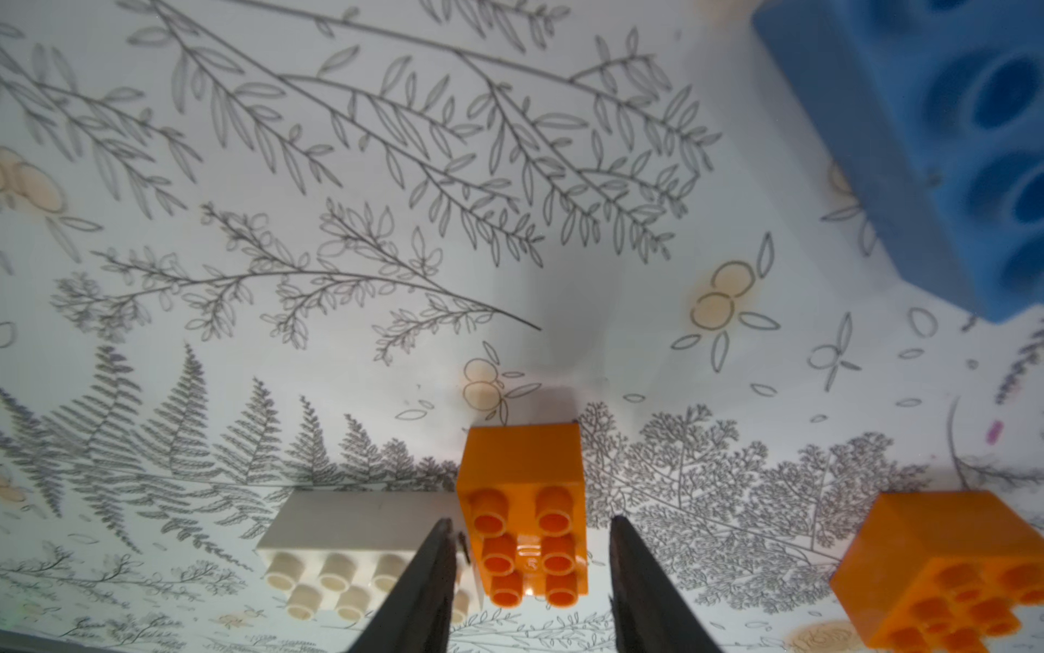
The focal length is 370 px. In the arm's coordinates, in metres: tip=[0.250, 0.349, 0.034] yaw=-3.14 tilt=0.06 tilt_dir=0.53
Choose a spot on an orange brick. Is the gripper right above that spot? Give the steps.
Orange brick: pixel (520, 481)
Going straight down, the gripper lands at: (529, 535)
Gap right in the image ≈ -0.002 m
Gap up in the image ≈ 0.017 m
Image right, in the arm's axes = (cos(yaw), sin(yaw)) = (cos(-3.14), sin(-3.14)) = (-1.000, -0.002)
Image up, in the arm's axes = (-sin(yaw), cos(yaw)) = (0.002, -1.000)
Move = gap right × image right + gap up × image up = -0.002 × (-1.000, -0.002) + 0.017 × (0.002, -1.000) = (0.002, -0.017) m
New position = tip + move = (0.250, 0.349) + (0.002, -0.017) = (0.252, 0.332) m
Length of the move = √(0.002² + (-0.017)²) = 0.017 m
Lined up (within 0.02 m)? 0.017 < 0.02, so yes
